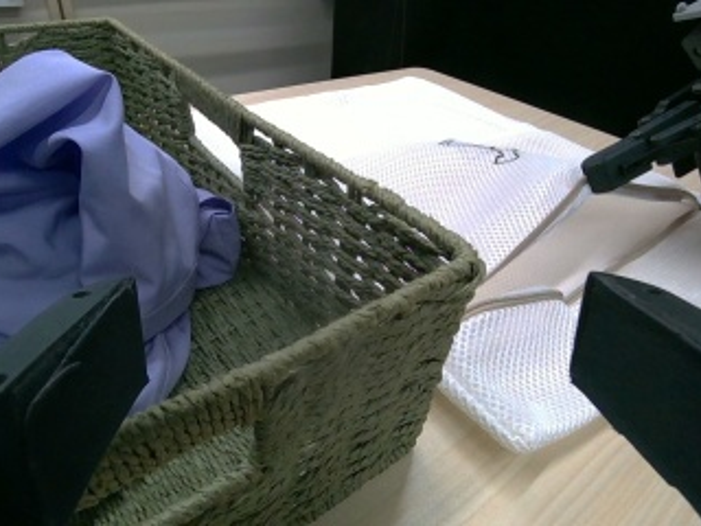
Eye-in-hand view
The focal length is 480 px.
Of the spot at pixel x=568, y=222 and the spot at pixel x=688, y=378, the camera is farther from the spot at pixel x=568, y=222.
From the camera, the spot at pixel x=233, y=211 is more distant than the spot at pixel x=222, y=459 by six centimetres.
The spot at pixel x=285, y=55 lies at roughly one hundred seventy-five centimetres from the camera.
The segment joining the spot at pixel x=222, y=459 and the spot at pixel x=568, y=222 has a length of thirty-two centimetres.
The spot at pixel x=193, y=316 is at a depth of twenty-eight centimetres.
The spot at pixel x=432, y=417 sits twenty-five centimetres from the camera.
